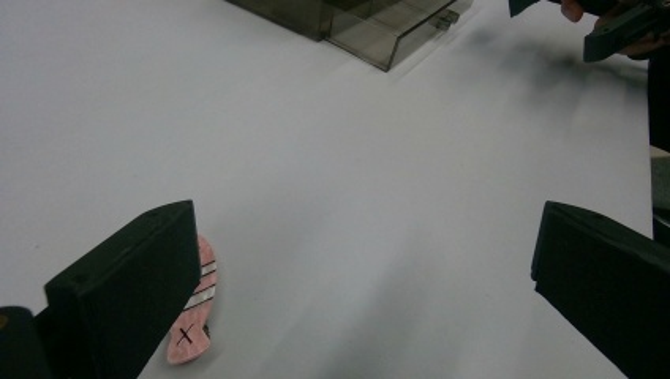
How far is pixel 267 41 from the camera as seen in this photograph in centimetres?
29.5

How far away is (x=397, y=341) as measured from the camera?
14.9cm

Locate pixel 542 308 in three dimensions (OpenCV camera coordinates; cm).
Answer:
(10.3, 5.9, 16.9)

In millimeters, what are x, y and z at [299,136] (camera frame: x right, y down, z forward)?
(-23, -35, 224)

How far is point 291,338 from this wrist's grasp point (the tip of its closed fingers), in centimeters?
6.9

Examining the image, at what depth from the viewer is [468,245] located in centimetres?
18.7

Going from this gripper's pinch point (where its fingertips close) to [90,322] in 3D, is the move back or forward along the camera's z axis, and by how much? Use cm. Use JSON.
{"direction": "back", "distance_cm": 5.9}

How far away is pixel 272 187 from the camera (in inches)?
7.65

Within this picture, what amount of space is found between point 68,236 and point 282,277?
10.1 cm

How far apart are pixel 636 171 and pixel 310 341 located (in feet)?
0.88

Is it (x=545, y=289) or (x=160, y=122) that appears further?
(x=160, y=122)

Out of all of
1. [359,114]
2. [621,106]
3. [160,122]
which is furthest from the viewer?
[621,106]

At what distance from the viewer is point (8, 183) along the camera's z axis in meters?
0.17

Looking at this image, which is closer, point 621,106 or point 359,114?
point 359,114

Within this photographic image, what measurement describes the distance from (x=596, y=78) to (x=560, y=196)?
0.662 ft

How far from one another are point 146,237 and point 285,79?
0.22 meters

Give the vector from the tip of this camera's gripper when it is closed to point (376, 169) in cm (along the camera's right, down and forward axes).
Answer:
(1.6, -2.0, 10.1)

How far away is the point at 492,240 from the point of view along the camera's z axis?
0.19 metres

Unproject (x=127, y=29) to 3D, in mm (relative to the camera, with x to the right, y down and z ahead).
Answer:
(-169, -131, 277)

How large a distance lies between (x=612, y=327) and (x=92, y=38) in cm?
34.3

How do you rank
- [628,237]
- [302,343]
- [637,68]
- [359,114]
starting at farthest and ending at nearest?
[637,68] → [359,114] → [302,343] → [628,237]

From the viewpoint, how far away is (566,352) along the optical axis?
0.16 m

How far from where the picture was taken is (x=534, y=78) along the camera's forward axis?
0.32 meters

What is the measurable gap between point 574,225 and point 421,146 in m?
0.17

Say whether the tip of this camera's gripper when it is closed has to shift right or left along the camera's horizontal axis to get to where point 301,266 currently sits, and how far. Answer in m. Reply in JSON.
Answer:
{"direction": "left", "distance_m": 0.026}

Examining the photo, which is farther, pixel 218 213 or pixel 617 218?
pixel 617 218

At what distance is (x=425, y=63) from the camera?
31.1 centimetres
